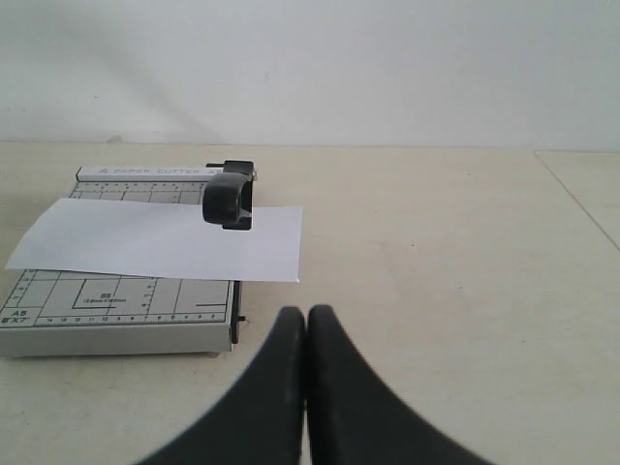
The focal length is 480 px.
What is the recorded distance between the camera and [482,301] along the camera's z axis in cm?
44.4

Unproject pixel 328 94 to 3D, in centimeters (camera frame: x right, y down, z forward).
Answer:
(2.7, -15.6, 63.1)

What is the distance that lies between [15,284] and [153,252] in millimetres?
109

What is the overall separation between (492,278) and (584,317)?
8.2 centimetres

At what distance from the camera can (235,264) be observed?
421mm

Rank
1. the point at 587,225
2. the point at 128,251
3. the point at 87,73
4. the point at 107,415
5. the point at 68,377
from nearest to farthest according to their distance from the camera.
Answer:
the point at 107,415 → the point at 68,377 → the point at 128,251 → the point at 587,225 → the point at 87,73

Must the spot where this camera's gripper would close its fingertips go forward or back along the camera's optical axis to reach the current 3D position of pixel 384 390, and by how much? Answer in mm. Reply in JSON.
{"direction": "back", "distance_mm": 40}

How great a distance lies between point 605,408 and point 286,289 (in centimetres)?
26.9

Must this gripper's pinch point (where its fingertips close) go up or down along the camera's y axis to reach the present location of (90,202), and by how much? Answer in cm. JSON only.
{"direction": "up", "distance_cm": 4.2}

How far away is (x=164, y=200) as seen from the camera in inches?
19.67

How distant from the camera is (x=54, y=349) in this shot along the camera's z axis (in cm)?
37.1

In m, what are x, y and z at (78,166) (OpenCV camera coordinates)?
(-0.295, -0.060, 0.619)

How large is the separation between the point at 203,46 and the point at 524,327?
0.472 metres

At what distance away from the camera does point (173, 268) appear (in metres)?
0.414

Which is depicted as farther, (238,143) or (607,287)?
(238,143)

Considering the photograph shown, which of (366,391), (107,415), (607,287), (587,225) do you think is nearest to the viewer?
(366,391)

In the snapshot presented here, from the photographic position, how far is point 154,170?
20.89 inches

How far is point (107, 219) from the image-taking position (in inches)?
18.41

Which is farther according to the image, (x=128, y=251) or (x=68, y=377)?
(x=128, y=251)

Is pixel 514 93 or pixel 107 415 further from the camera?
pixel 514 93

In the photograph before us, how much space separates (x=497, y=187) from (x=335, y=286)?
0.280 metres

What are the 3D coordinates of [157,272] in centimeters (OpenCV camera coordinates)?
(-12.9, 5.2, 41.0)

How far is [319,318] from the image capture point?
4.25 inches

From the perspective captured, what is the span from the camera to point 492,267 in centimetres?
48.1

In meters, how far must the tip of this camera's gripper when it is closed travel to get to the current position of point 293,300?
0.321

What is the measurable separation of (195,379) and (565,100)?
0.578 m

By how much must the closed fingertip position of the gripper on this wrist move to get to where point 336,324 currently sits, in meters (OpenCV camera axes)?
(0.007, -0.008, -0.017)
